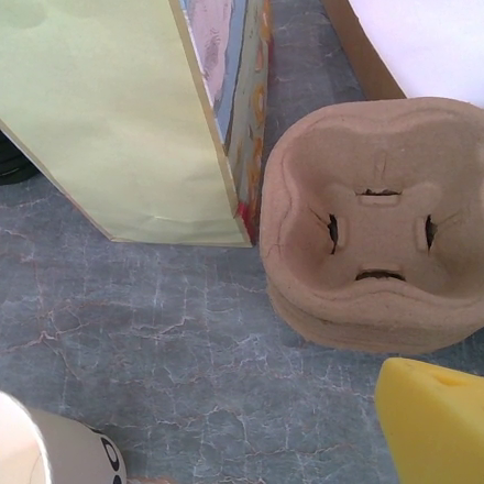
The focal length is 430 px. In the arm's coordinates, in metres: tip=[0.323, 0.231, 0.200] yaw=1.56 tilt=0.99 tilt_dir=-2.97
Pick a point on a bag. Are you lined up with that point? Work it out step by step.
Bag: pixel (79, 89)
Going straight down, the gripper lands at: (270, 426)
Gap right in the picture ≈ -0.052 m
Gap up in the picture ≈ 0.122 m
Picture right, in the arm's axes = (cos(yaw), sin(yaw)) = (cos(1.56), sin(1.56)) = (0.011, 1.000)
Picture up, in the arm's axes = (-sin(yaw), cos(yaw)) = (-1.000, 0.011)
Move = gap right × picture right + gap up × picture up = -0.052 × (0.011, 1.000) + 0.122 × (-1.000, 0.011) = (-0.123, -0.051) m
Target = tip + move = (0.323, 0.231) + (-0.123, -0.051) = (0.200, 0.180) m
Length of the move = √((-0.123)² + (-0.051)²) = 0.133 m
Lined up (within 0.02 m)? 0.133 ≥ 0.02, so no
